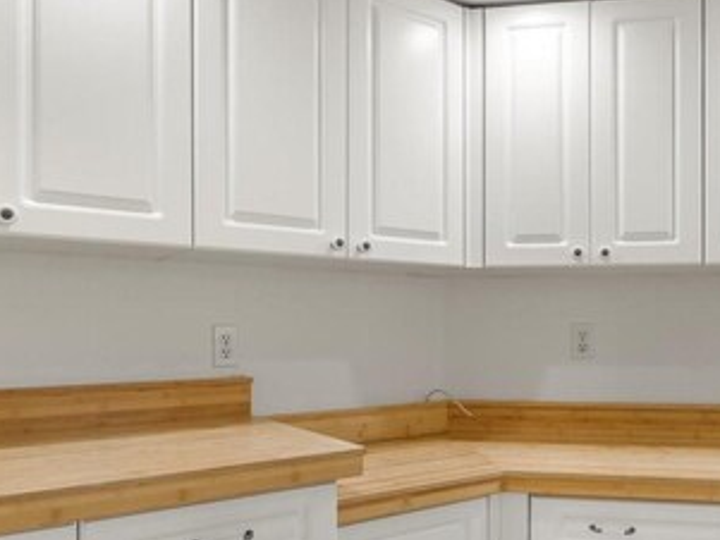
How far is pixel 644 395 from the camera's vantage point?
2224mm

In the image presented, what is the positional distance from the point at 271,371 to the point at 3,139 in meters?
0.93

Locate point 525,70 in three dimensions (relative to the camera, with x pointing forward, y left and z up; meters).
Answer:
(2.10, -0.49, 0.58)

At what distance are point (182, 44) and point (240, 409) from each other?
94 centimetres

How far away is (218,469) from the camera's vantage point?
4.24 feet

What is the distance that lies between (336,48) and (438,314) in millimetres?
967

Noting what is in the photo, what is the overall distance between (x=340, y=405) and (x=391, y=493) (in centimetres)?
68

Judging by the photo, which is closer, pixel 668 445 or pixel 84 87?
pixel 84 87

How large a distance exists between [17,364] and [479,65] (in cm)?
147

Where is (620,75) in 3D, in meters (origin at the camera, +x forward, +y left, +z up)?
(2.01, -0.75, 0.55)

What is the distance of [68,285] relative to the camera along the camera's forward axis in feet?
6.06

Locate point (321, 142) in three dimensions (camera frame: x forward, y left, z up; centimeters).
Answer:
(187, 9, 32)

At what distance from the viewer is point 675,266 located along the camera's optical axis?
1950 mm

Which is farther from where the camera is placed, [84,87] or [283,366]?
[283,366]

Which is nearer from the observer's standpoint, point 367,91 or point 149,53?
point 149,53

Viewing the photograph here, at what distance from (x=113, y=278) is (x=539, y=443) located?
52.9 inches

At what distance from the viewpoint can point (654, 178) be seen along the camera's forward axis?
1.96m

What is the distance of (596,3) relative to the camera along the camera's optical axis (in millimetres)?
2044

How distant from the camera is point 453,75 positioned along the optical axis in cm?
211

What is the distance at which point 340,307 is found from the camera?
2259 millimetres

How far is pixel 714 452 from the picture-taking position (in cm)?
193
